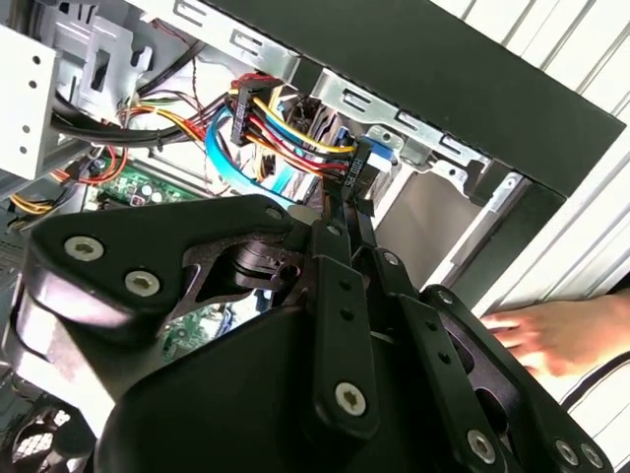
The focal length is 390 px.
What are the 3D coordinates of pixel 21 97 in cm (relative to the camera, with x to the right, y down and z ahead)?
(-12.2, -5.7, 16.0)

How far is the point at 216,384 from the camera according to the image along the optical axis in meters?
0.06

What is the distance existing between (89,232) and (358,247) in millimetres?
86

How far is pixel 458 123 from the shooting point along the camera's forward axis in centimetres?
15.6

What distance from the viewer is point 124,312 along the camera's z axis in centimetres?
6.4

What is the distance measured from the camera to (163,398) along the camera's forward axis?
58 millimetres

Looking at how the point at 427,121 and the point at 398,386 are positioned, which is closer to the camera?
the point at 398,386

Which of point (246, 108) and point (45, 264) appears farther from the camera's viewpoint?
point (246, 108)

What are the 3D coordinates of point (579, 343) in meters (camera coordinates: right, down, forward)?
(0.271, 0.111, 0.393)

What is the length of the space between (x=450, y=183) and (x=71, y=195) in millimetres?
306

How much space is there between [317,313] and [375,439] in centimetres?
2.6

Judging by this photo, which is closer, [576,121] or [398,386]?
[398,386]

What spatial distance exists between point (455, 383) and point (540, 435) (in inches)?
0.89

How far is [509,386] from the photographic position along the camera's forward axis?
95 millimetres

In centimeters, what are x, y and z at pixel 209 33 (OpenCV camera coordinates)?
(-3.9, -7.5, 14.4)

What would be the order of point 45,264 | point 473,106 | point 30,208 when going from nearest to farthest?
1. point 45,264
2. point 473,106
3. point 30,208

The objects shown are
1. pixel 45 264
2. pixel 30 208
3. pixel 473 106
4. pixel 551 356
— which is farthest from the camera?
pixel 551 356

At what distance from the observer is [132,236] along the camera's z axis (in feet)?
0.25

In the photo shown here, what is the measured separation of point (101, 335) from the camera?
0.219 feet

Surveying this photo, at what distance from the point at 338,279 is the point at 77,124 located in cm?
21.2

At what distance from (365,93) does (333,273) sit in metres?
0.09

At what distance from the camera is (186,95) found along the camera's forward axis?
1.007ft

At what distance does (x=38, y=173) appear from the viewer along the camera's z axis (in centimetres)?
17.9
